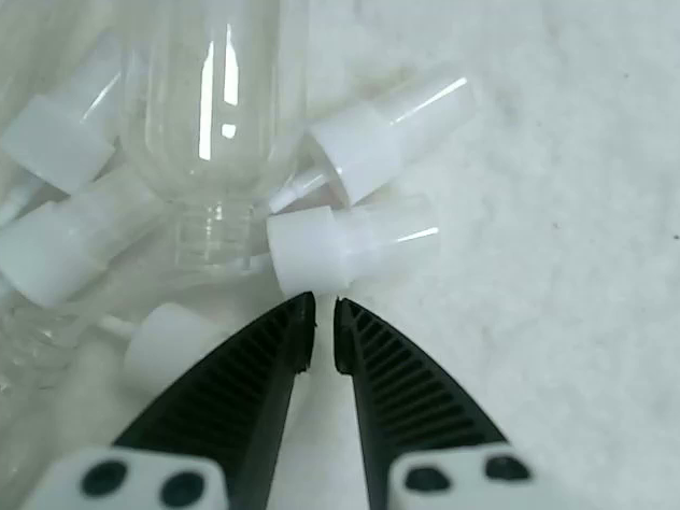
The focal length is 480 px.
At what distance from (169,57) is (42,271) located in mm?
72

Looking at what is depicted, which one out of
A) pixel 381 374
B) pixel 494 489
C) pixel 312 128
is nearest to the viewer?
pixel 494 489

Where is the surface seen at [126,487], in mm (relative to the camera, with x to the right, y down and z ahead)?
(-30, 33, 68)

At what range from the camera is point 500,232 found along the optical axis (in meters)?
0.159

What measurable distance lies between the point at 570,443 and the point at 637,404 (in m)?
0.025

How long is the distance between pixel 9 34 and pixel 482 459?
0.596ft

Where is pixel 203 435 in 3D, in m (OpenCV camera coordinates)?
(-0.024, 0.032, 0.086)

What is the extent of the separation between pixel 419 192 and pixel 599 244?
0.202ft

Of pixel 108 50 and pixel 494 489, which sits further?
pixel 108 50

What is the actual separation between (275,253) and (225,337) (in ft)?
0.092

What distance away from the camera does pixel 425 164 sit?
162mm

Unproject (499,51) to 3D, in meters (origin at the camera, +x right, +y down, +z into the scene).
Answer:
(0.054, -0.069, 0.165)

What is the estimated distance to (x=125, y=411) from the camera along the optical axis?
0.151 m

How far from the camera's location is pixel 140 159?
14.6 centimetres

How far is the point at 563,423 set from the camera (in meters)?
0.155

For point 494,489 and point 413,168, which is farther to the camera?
point 413,168

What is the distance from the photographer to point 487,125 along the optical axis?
0.162m

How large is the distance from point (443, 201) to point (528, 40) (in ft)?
0.207

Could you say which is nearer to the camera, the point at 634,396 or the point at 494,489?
the point at 494,489

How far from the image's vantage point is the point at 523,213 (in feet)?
0.524

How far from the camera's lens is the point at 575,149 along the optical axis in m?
0.162

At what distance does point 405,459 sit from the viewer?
77 millimetres

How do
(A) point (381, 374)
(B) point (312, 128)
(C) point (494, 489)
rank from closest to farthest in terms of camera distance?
(C) point (494, 489) < (A) point (381, 374) < (B) point (312, 128)
